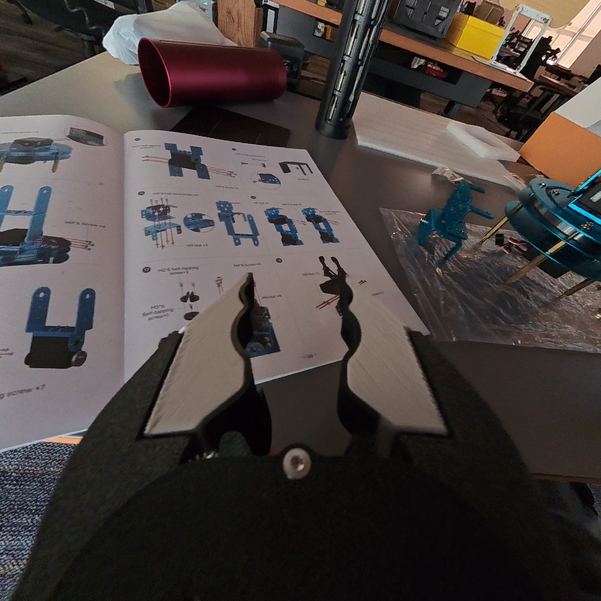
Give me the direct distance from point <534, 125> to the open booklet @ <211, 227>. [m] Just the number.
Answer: 4.002
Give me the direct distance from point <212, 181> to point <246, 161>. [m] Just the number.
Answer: 0.062
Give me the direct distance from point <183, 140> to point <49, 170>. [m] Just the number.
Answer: 0.128
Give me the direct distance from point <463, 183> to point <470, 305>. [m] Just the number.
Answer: 0.127
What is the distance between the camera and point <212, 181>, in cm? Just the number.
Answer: 24.7
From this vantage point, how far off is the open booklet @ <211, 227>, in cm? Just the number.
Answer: 21.1
